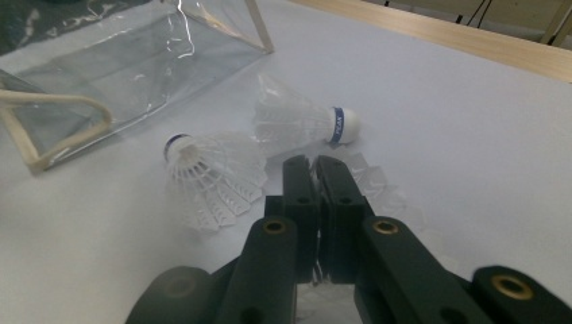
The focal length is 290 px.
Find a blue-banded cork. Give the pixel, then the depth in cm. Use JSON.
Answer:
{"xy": [347, 126], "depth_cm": 20.5}

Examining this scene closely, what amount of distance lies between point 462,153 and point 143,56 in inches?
13.52

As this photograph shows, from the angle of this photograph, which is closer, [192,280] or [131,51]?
[192,280]

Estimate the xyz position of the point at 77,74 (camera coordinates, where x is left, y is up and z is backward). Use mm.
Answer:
(236, 98, -330)

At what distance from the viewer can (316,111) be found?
19.9cm

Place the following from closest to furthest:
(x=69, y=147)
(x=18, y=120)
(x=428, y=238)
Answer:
1. (x=428, y=238)
2. (x=69, y=147)
3. (x=18, y=120)

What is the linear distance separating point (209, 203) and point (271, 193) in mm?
42

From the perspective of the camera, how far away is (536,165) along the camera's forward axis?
193mm

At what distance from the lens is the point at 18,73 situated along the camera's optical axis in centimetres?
34.7

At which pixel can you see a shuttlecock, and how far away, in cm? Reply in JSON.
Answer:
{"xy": [385, 192], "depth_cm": 19.0}

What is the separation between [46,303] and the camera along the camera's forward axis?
0.16 meters

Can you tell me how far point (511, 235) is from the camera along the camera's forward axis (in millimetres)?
164

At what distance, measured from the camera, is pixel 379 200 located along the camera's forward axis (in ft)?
0.61

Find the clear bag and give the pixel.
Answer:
(135,74)

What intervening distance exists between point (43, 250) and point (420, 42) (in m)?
0.37

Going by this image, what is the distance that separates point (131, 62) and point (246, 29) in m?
0.14

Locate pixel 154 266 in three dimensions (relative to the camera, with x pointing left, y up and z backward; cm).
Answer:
(7.7, -6.2, -17.1)

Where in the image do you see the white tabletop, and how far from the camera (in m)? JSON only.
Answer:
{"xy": [472, 135], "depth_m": 0.216}

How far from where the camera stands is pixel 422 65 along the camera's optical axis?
28.0 centimetres

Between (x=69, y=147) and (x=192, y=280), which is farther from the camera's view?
(x=69, y=147)

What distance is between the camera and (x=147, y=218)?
0.19 metres
